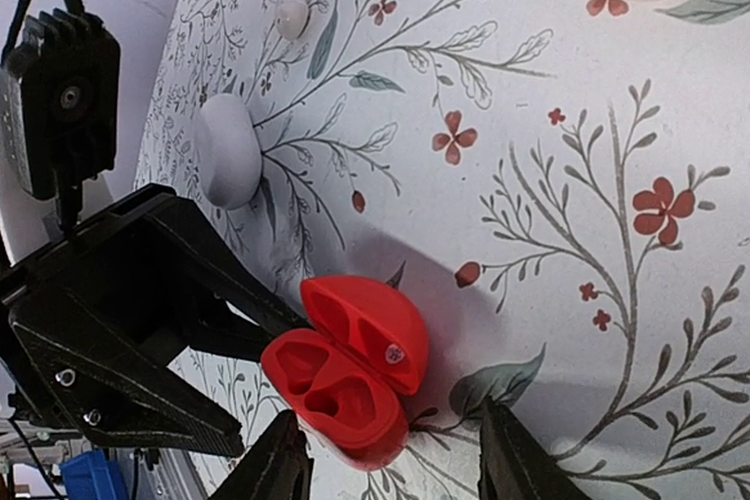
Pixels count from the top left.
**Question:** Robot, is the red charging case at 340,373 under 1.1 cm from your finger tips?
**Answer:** no

